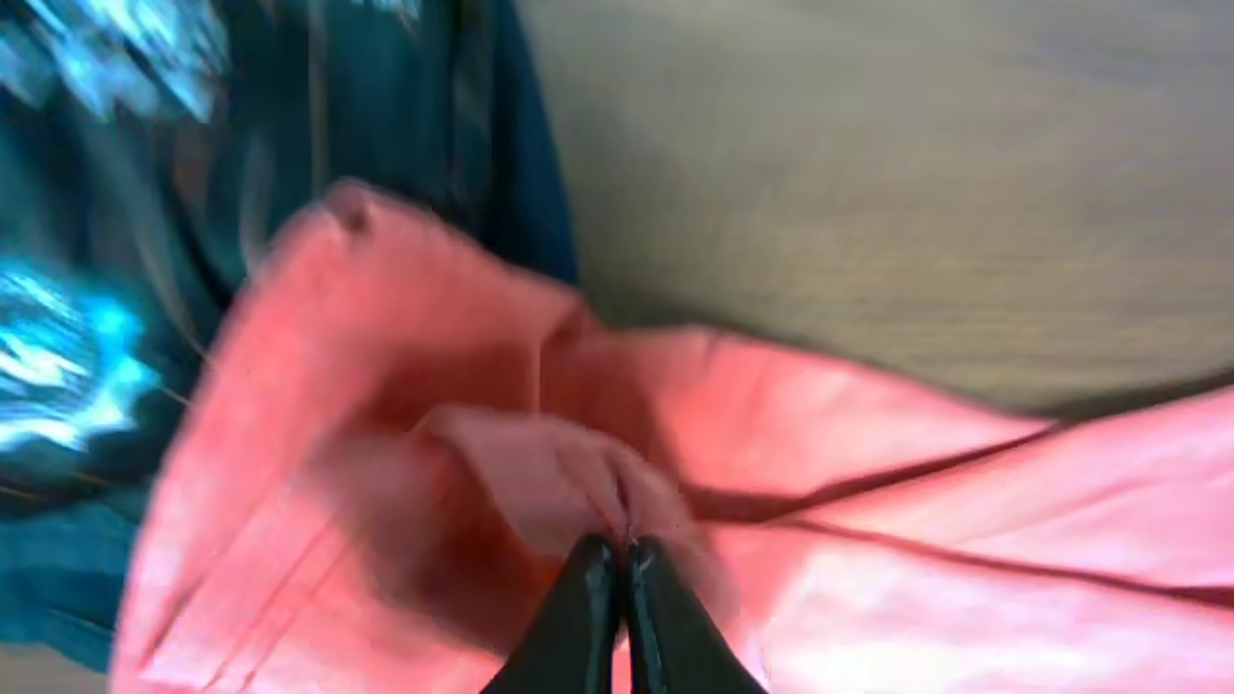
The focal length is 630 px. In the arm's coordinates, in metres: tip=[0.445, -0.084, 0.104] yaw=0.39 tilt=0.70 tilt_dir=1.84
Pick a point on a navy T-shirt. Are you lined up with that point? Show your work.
Navy T-shirt: at (116, 290)
Going straight down, the gripper lands at: (581, 530)
Offset right in the picture ≈ -0.092 m
Offset up in the picture ≈ 0.047 m
Picture right, in the arm's axes = (cos(yaw), sin(yaw)) = (cos(0.39), sin(0.39)) = (0.925, 0.380)
Picture up, in the arm's axes = (-sin(yaw), cos(yaw)) = (-0.380, 0.925)
Move = offset right * picture right + offset up * picture up = -0.092 * (0.925, 0.380) + 0.047 * (-0.380, 0.925) = (-0.103, 0.009) m
Goal = tip + move = (0.445, -0.084) + (-0.103, 0.009) = (0.342, -0.075) m
Length of the move = sqrt((-0.103)^2 + 0.009^2) = 0.103 m
Lined up (within 0.02 m)? 0.103 >= 0.02, so no
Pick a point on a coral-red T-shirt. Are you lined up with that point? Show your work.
Coral-red T-shirt: at (926, 540)
Going straight down, the gripper lands at: (581, 530)
Offset right in the picture ≈ 0.105 m
Offset up in the picture ≈ -0.001 m
Picture right, in the arm's axes = (cos(yaw), sin(yaw)) = (cos(0.39), sin(0.39)) = (0.925, 0.380)
Picture up, in the arm's axes = (-sin(yaw), cos(yaw)) = (-0.380, 0.925)
Move = offset right * picture right + offset up * picture up = 0.105 * (0.925, 0.380) + (-0.001) * (-0.380, 0.925) = (0.098, 0.039) m
Goal = tip + move = (0.445, -0.084) + (0.098, 0.039) = (0.543, -0.045) m
Length of the move = sqrt(0.098^2 + 0.039^2) = 0.105 m
Lined up (within 0.02 m)? 0.105 >= 0.02, so no
